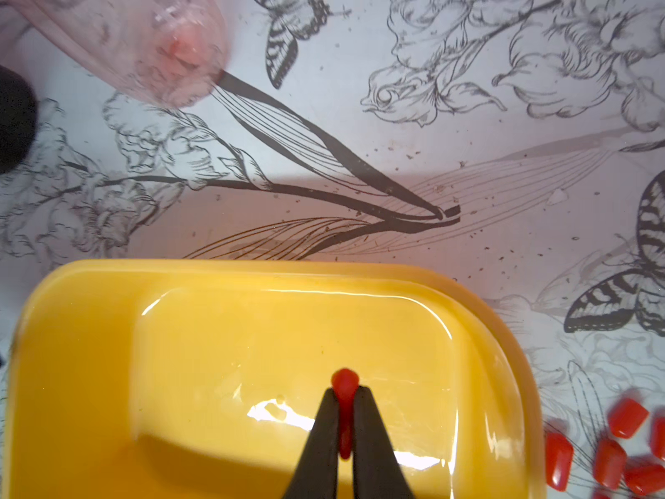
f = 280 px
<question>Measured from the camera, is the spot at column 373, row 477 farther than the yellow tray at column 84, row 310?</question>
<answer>No</answer>
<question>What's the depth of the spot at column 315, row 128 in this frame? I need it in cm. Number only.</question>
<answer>19</answer>
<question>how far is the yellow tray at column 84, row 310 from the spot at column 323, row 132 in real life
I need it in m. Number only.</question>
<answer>0.18</answer>
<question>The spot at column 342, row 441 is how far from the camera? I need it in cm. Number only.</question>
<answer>8</answer>
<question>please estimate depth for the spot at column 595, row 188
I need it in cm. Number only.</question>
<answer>14</answer>
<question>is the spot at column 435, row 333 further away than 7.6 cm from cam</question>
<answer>Yes</answer>
